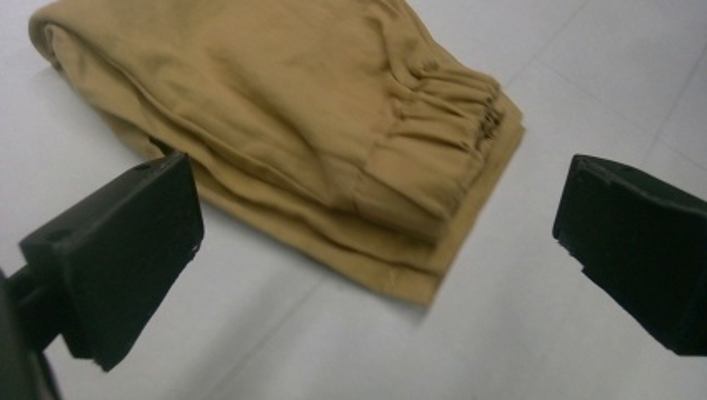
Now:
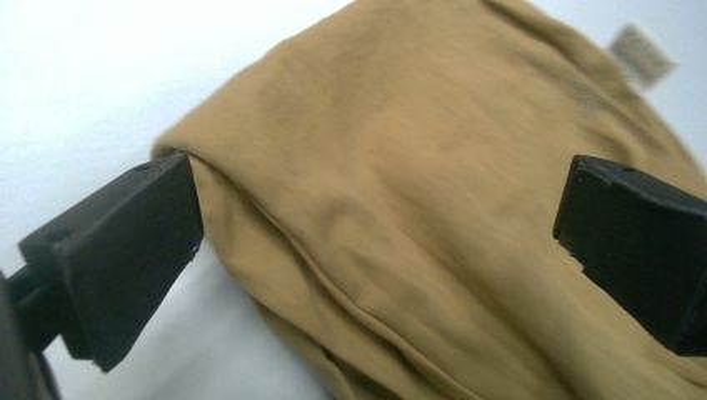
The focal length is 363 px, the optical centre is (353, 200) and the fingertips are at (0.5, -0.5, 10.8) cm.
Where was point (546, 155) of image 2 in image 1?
[331, 35]
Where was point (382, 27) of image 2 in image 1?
out of view
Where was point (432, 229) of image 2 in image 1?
[234, 73]
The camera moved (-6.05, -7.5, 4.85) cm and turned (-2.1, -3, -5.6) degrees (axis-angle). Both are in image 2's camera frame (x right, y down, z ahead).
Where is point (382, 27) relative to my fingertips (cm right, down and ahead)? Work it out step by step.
In image 1: out of view, so can't triangulate
Depth ≈ 16.1 cm
Right of the camera = (x − centre x) × depth ÷ focal length = (382 − 353) × 16.1 ÷ 363 = 1.3 cm
Down from the camera = (y − centre y) × depth ÷ focal length = (27 − 200) × 16.1 ÷ 363 = -7.7 cm
From the fingertips = (right, down, depth) − fingertips = (1.3, -7.7, 16.1) − (0.5, -0.5, 10.8) = (0.8, -7.2, 5.3) cm
Between the fingers? no
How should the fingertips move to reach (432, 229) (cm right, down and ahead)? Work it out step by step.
In image 1: (234, 73)
Lens distortion: small
Corrected for the turn = (234, 73) rotated by (2.1, 3, 5.6) degrees = (267, 50)
Shift in y = 50 − 229 = -179 px
Pixels from centre = 50 − 200 = -150 px
Depth = (focal length × move down − pixels from centre × move ahead) ÷ shift = (363 × (-7.5) − (-150) × 4.85) ÷ (-179) = (-2722.5 − (-727.5)) ÷ (-179) = -1995 ÷ (-179) = 11.1 cm
Right of the camera = (x − centre x) × depth ÷ focal length = (432 − 353) × 11.1 ÷ 363 = 2.4 cm
Down from the camera = (y − centre y) × depth ÷ focal length = (229 − 200) × 11.1 ÷ 363 = 0.9 cm
From the fingertips = (right, down, depth) − fingertips = (2.4, 0.9, 11.1) − (0.5, -0.5, 10.8) = (1.9, 1.4, 0.3) cm
Between the fingers? maybe
